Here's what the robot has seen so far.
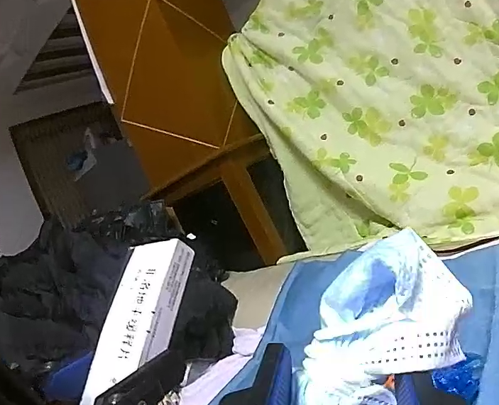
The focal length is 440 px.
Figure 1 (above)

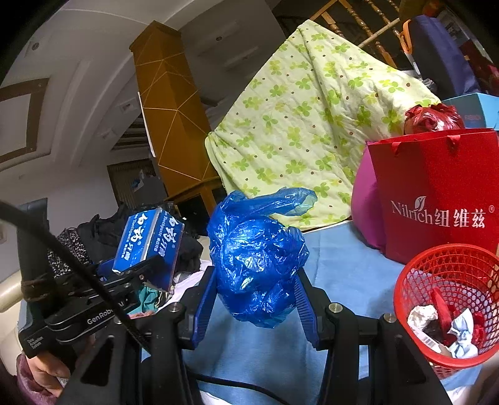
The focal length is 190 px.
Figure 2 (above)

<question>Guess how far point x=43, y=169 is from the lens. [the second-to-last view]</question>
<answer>Approx. 4.5 metres.</answer>
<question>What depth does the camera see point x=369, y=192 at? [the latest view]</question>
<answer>Approx. 0.5 metres.</answer>
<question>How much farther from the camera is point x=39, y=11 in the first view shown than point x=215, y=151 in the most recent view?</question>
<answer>1.7 metres.</answer>
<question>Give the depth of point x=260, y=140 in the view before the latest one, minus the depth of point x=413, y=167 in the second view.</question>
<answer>1.2 metres.</answer>
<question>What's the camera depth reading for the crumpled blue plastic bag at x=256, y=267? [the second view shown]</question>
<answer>Approx. 0.1 metres.</answer>
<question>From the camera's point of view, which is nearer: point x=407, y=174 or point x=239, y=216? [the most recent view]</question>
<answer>Point x=239, y=216.</answer>
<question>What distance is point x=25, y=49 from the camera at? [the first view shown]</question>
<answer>Approx. 3.4 metres.</answer>
